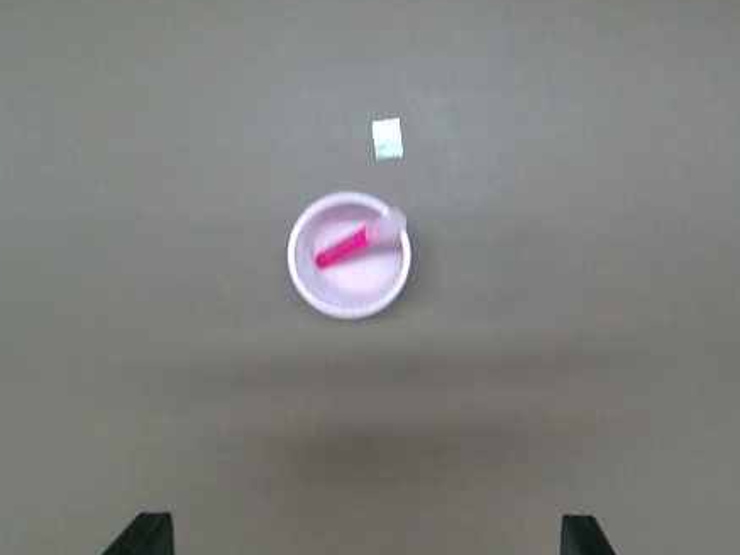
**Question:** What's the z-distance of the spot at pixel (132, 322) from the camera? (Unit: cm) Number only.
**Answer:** 59.6

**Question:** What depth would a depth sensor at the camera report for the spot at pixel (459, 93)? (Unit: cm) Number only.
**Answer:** 56.3

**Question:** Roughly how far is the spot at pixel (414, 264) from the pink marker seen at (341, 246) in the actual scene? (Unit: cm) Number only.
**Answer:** 7.6

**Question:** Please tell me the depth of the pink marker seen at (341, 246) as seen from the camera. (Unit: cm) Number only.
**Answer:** 53.6

